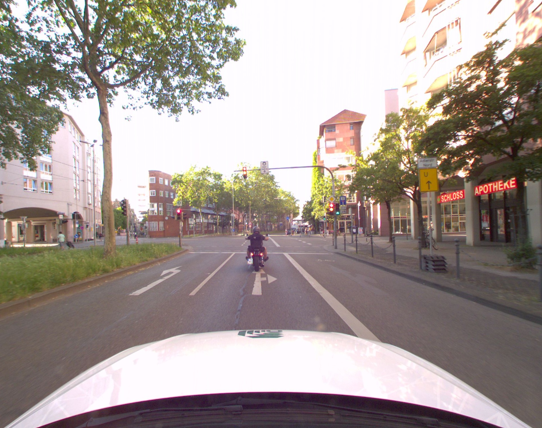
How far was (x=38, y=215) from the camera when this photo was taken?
41804 millimetres

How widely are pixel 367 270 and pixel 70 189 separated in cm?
5030

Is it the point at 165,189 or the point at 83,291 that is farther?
the point at 165,189

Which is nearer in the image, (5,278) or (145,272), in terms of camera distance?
(5,278)

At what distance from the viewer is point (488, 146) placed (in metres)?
8.65

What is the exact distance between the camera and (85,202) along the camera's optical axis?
2027 inches

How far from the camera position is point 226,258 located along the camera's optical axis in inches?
525

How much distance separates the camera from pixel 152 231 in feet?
228

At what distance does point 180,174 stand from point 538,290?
202 feet

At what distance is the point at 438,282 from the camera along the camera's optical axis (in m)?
6.91

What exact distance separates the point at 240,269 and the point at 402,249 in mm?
9807

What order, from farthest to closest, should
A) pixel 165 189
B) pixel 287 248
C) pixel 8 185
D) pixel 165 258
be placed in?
pixel 165 189, pixel 8 185, pixel 287 248, pixel 165 258

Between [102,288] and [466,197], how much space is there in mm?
19593

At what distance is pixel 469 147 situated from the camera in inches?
386

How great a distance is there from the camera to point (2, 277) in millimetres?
5842

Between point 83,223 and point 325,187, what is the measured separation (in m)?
46.4

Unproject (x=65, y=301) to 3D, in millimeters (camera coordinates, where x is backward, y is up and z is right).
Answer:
(-5690, -1915, -4559)

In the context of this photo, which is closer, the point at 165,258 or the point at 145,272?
the point at 145,272

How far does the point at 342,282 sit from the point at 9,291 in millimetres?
7767

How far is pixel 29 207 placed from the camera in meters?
36.1

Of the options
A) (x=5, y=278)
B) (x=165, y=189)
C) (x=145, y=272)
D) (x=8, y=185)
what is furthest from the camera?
(x=165, y=189)

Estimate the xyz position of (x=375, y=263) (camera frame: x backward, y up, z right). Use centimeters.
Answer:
(-1060, -188, 398)

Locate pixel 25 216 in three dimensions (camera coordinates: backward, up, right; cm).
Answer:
(-4226, -42, -4022)
